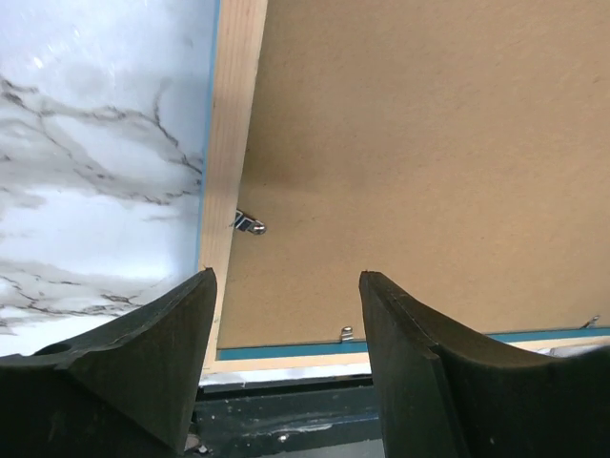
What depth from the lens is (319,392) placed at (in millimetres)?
337

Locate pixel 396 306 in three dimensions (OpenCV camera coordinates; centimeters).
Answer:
(2.5, 2.0, 10.3)

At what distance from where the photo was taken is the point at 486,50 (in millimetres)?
158

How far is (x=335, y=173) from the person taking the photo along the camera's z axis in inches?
7.05

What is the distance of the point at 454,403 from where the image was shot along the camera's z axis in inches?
2.50

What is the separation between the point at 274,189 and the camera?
0.581 ft

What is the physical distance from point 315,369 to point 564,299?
212 millimetres

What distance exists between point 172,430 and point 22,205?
0.122m

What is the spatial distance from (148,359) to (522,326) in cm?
31.9

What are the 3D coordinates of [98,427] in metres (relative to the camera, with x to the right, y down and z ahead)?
(-0.038, 0.035, 0.067)

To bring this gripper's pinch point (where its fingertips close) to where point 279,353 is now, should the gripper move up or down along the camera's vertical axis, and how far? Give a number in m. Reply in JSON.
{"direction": "down", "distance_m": 0.063}

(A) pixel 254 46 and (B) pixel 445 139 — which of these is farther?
(B) pixel 445 139

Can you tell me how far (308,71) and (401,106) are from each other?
4.6cm

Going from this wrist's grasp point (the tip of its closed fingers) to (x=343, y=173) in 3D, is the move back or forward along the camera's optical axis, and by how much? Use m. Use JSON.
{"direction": "forward", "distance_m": 0.031}

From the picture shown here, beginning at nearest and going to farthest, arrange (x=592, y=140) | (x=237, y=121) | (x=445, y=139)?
(x=237, y=121) → (x=445, y=139) → (x=592, y=140)

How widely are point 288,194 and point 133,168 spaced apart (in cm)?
6.9

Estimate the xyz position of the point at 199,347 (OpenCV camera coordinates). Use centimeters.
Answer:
(-3.7, 3.9, 12.8)

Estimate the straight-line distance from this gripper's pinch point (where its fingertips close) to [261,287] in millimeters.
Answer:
71

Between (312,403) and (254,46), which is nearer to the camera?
(254,46)

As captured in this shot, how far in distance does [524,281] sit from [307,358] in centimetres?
16.9

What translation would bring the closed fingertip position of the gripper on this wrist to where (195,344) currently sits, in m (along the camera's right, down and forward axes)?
(-0.031, 0.018, -0.025)

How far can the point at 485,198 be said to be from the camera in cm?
21.3

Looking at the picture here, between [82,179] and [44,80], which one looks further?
[82,179]

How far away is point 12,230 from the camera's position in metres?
0.166

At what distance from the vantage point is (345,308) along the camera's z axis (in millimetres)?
246

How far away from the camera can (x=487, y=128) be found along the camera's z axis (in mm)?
184

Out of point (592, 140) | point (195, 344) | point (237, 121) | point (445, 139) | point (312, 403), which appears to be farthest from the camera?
point (312, 403)
